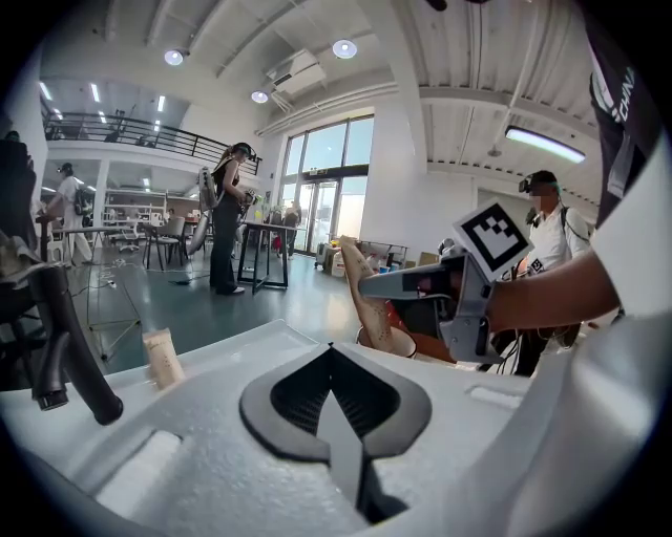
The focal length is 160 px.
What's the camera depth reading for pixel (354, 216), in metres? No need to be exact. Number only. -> 4.0
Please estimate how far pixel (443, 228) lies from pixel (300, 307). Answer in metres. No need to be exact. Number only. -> 3.1
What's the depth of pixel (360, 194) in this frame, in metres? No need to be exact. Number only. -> 3.9
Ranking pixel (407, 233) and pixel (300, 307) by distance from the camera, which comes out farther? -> pixel (407, 233)
